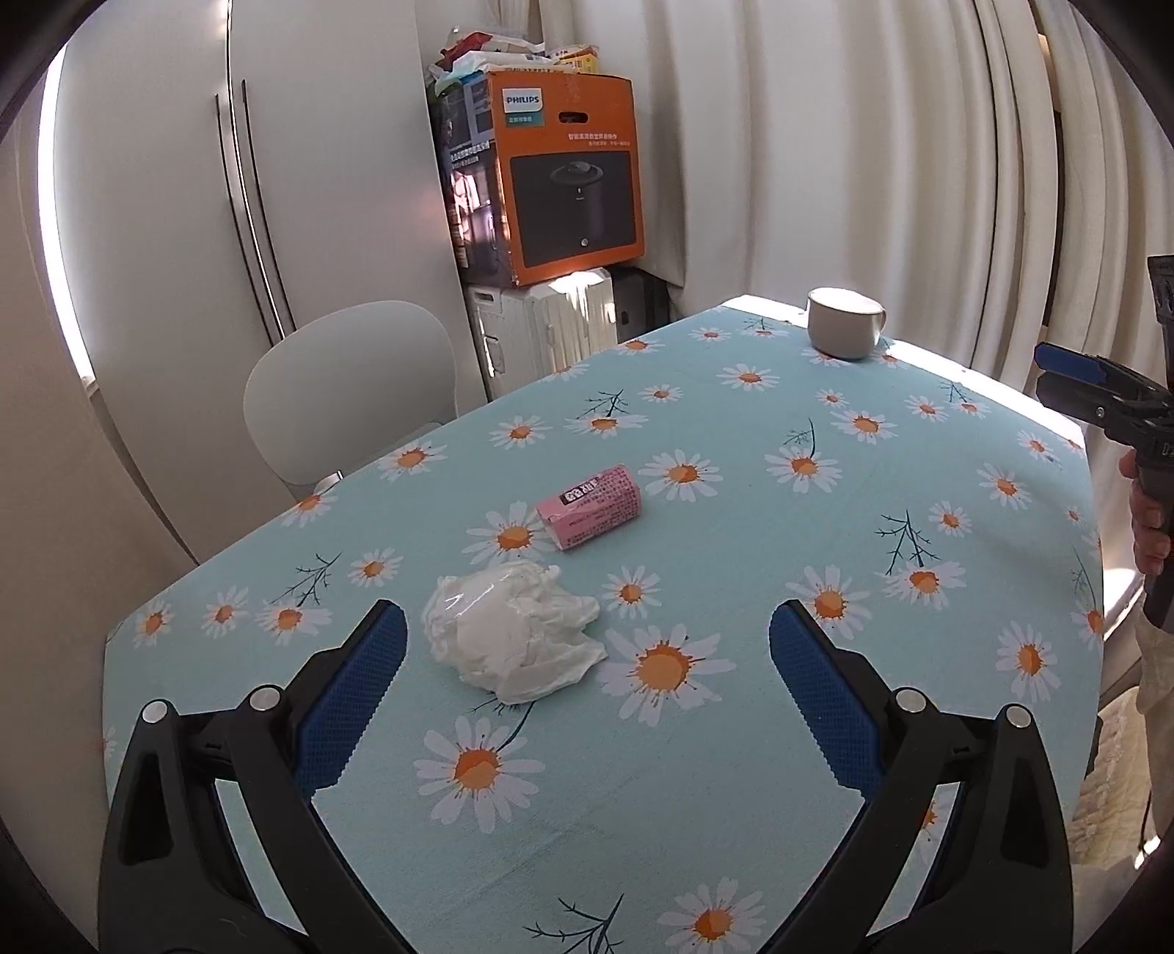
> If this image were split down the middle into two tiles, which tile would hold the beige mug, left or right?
Right
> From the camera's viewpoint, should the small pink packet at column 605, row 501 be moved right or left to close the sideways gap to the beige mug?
Right
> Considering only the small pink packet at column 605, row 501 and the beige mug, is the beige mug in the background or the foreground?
The background
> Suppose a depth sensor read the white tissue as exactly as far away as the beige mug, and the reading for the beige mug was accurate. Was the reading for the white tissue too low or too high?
Too high
